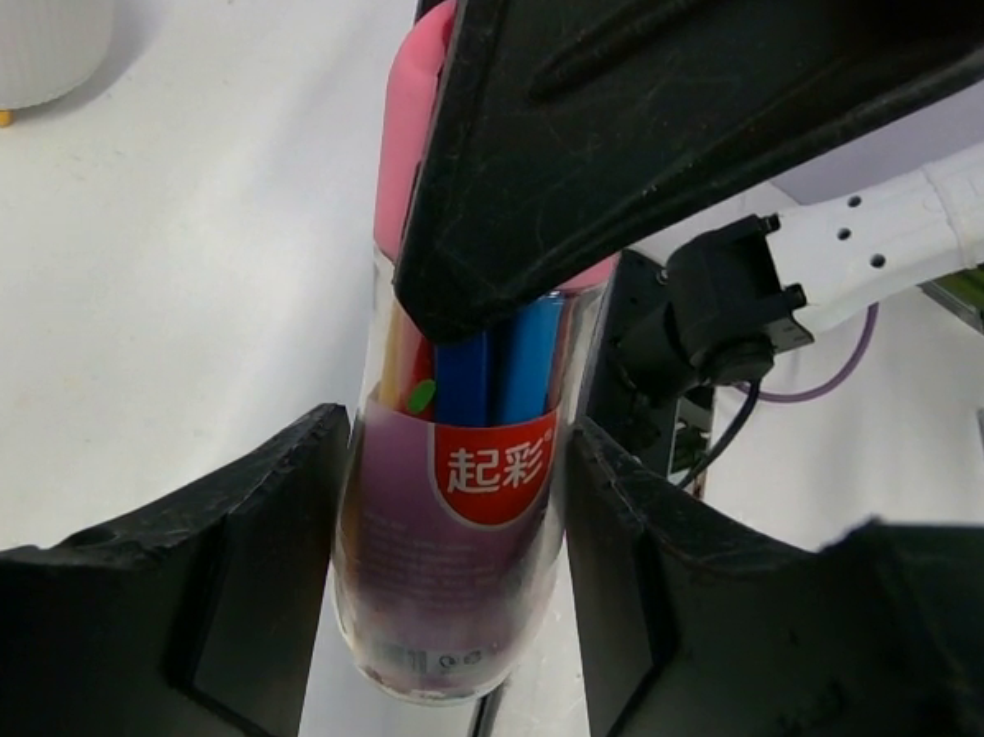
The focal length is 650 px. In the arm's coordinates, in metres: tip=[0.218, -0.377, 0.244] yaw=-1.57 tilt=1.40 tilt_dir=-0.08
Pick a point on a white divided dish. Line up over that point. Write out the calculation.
White divided dish: at (33, 15)
Going straight down, the gripper lands at: (451, 426)
Gap right in the picture: about -0.165 m
Gap up in the picture: about 0.227 m
Picture right, in the arm's axes = (cos(yaw), sin(yaw)) = (cos(-1.57), sin(-1.57)) = (0.001, -1.000)
Picture up, in the arm's axes = (-sin(yaw), cos(yaw)) = (1.000, 0.001)
Move = gap right * picture right + gap up * picture up = -0.165 * (0.001, -1.000) + 0.227 * (1.000, 0.001) = (0.227, 0.165) m
Target = tip + move = (0.218, -0.377) + (0.227, 0.165) = (0.445, -0.212) m
Length of the move = sqrt(0.227^2 + 0.165^2) = 0.281 m
Lined up before the move (within 0.02 m)? 0.281 >= 0.02, so no
